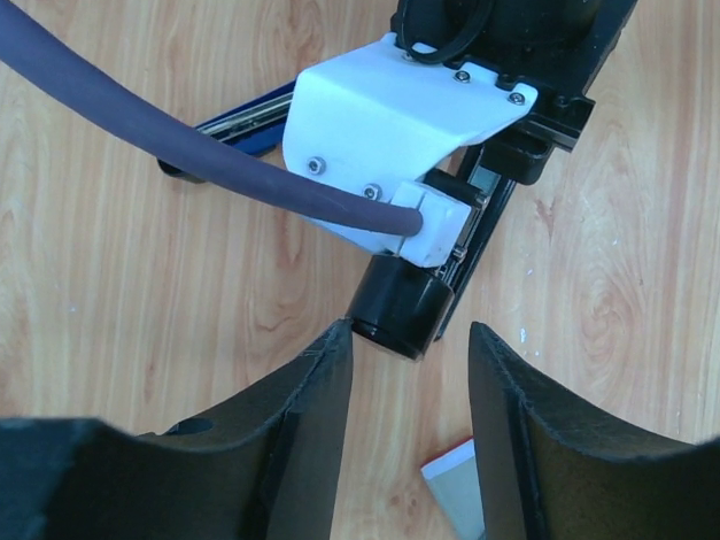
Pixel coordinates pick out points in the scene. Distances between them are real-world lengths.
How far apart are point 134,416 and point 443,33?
0.291 m

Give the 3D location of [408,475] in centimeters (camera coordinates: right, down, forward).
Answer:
(2.9, 12.3, 29.5)

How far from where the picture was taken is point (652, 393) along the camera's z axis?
0.892 feet

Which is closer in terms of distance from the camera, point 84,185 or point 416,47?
point 416,47

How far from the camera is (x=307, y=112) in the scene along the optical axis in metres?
0.147

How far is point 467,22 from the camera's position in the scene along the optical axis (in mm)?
163

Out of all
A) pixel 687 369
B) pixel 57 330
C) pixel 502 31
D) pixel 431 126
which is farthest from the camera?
pixel 57 330

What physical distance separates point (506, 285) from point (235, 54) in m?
0.230

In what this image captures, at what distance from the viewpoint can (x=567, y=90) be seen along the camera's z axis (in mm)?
159

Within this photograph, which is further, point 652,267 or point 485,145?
point 652,267

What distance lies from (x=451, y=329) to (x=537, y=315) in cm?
5.2

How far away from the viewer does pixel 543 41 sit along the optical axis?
0.533ft

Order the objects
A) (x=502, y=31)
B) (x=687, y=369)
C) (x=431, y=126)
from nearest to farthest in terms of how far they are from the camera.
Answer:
(x=431, y=126) < (x=502, y=31) < (x=687, y=369)

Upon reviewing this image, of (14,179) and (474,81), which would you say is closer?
(474,81)

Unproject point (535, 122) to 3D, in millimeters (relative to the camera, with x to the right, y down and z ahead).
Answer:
(60, -50, 163)

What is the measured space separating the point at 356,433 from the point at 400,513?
54 millimetres

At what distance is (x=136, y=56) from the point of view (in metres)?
0.348

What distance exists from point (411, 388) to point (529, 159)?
17.2 centimetres

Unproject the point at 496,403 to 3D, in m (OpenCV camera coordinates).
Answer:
(0.028, 0.027, 0.098)

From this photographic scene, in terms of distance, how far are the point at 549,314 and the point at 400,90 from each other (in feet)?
0.619

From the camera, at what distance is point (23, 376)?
346 millimetres

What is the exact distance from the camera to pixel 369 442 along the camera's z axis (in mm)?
301

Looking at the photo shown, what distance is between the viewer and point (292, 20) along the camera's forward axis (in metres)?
0.330
